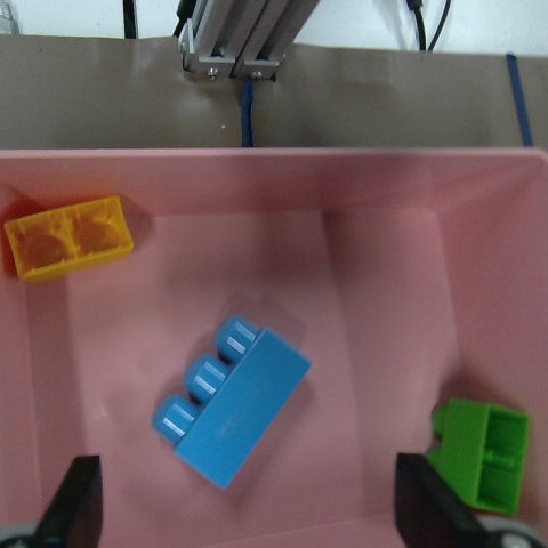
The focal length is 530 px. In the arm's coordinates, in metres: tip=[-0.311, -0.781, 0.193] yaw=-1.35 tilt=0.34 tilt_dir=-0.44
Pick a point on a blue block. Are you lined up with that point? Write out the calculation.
Blue block: pixel (239, 391)
Spot straight below the gripper: (176, 414)
Offset right in the picture ~ 0.038 m
Offset up in the picture ~ 0.013 m
Picture right, in the arm's axes = (cos(yaw), sin(yaw)) = (cos(-1.35), sin(-1.35)) = (0.219, -0.976)
Picture up, in the arm's axes = (-sin(yaw), cos(yaw)) = (0.976, 0.219)
Move = offset right * picture right + offset up * picture up = 0.038 * (0.219, -0.976) + 0.013 * (0.976, 0.219) = (0.021, -0.034) m
New position = tip + move = (-0.311, -0.781) + (0.021, -0.034) = (-0.290, -0.815) m
Distance to move = sqrt(0.021**2 + (-0.034)**2) = 0.040 m
Lined up (within 0.02 m)? 0.040 >= 0.02, so no
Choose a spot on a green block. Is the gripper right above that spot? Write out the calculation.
Green block: pixel (480, 456)
Spot straight below the gripper: (176, 414)
Offset right in the picture ~ 0.187 m
Offset up in the picture ~ -0.031 m
Picture right, in the arm's axes = (cos(yaw), sin(yaw)) = (cos(-1.35), sin(-1.35)) = (0.219, -0.976)
Picture up, in the arm's axes = (-sin(yaw), cos(yaw)) = (0.976, 0.219)
Move = offset right * picture right + offset up * picture up = 0.187 * (0.219, -0.976) + (-0.031) * (0.976, 0.219) = (0.011, -0.189) m
New position = tip + move = (-0.311, -0.781) + (0.011, -0.189) = (-0.300, -0.970) m
Distance to move = sqrt(0.011**2 + (-0.189)**2) = 0.189 m
Lined up (within 0.02 m)? 0.189 >= 0.02, so no
